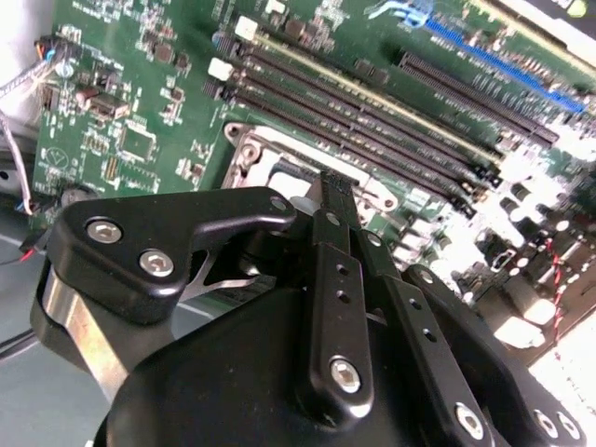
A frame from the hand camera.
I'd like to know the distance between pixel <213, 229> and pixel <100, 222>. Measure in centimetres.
2.6 centimetres.

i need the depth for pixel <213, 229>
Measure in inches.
3.6 inches.

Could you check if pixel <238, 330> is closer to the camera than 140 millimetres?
Yes.

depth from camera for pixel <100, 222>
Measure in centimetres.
7.5 centimetres.

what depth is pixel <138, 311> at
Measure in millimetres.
69 millimetres.

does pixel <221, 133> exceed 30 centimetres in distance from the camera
No.

